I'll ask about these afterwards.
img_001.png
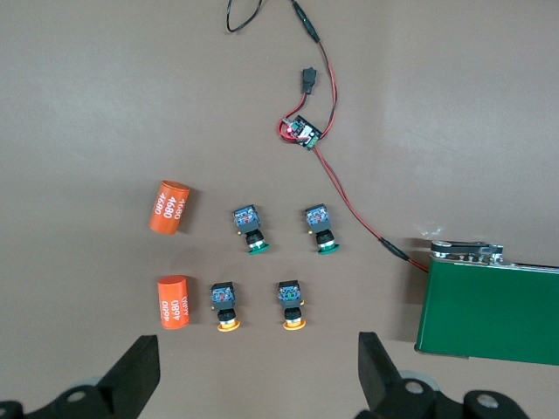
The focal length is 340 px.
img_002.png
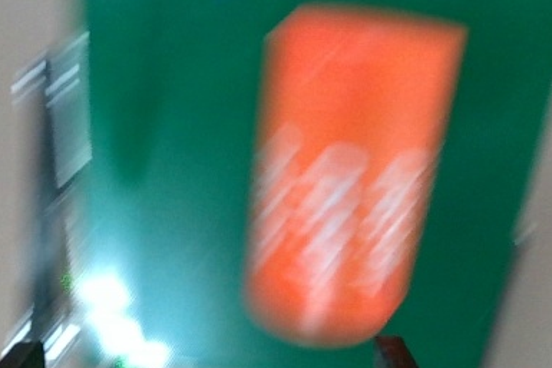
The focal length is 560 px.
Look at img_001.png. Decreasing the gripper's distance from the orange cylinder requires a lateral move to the left.
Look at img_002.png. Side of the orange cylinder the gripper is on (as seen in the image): left
